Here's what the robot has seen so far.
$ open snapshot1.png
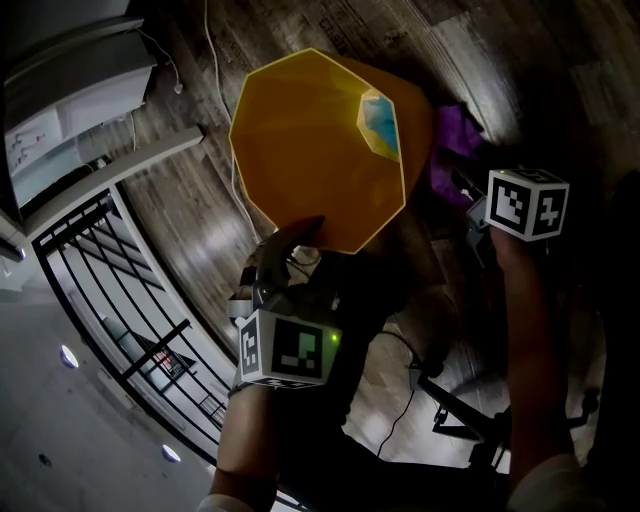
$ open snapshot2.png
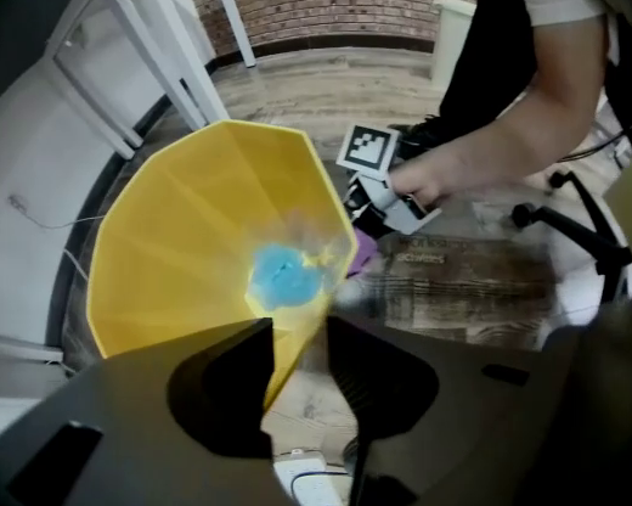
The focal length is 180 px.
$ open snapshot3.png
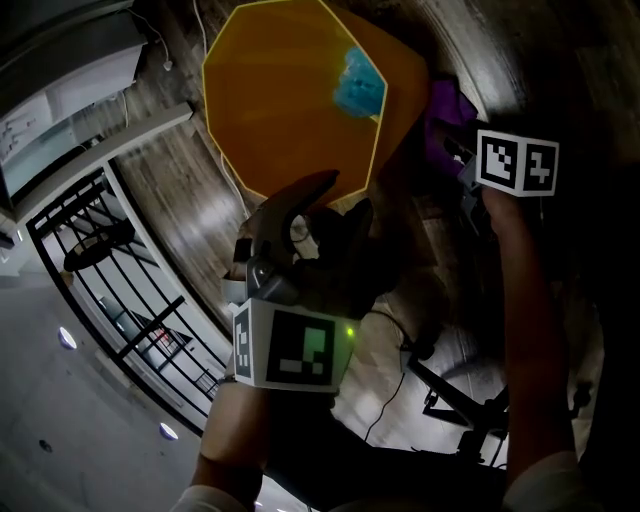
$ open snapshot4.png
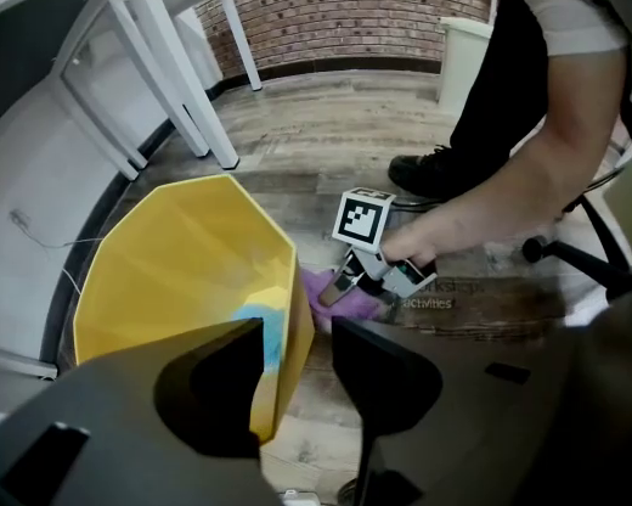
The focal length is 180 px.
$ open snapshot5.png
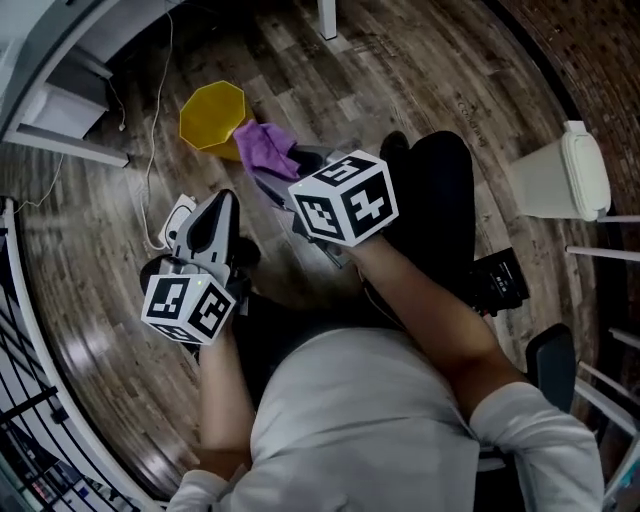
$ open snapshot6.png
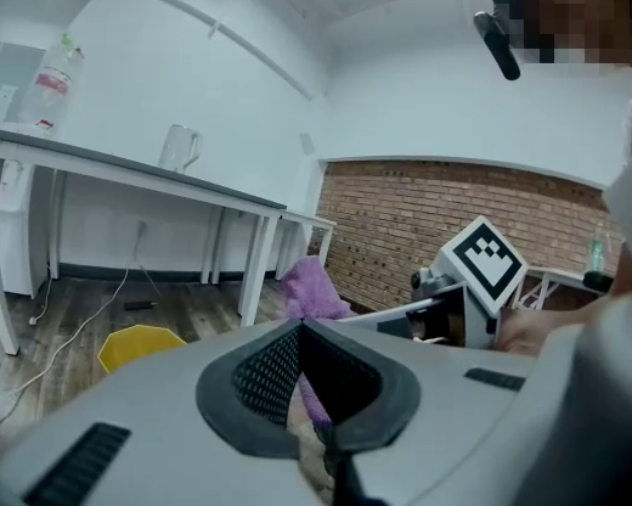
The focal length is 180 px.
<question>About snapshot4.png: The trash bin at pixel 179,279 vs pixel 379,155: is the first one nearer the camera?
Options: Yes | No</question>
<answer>Yes</answer>
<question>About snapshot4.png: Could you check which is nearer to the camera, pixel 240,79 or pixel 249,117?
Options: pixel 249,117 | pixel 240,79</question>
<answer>pixel 249,117</answer>
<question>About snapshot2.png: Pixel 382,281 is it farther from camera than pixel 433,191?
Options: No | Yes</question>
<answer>Yes</answer>
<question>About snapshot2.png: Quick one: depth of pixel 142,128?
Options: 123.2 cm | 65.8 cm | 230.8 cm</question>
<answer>65.8 cm</answer>
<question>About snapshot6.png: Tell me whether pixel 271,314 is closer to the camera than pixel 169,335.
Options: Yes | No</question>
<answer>No</answer>
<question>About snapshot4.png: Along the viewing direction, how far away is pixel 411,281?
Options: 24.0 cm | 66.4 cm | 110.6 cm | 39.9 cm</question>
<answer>24.0 cm</answer>
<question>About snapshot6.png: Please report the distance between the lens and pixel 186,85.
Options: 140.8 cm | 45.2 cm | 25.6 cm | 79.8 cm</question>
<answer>79.8 cm</answer>
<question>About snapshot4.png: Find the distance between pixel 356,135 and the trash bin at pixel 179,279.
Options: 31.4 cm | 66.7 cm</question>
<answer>66.7 cm</answer>
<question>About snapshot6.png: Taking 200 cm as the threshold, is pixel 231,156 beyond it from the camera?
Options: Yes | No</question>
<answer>No</answer>
